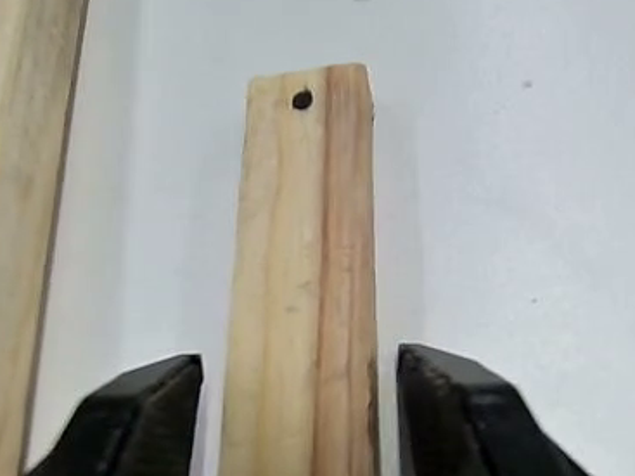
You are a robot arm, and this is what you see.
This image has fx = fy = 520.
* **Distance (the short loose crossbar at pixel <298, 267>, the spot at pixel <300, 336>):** 0.6 inches.
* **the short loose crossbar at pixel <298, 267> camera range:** 4.0 inches.
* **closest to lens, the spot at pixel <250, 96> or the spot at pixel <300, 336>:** The spot at pixel <300, 336>.
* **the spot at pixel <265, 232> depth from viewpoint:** 4.1 inches.
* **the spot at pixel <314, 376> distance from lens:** 3.5 inches.
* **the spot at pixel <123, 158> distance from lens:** 5.5 inches.
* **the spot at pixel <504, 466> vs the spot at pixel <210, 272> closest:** The spot at pixel <504, 466>.
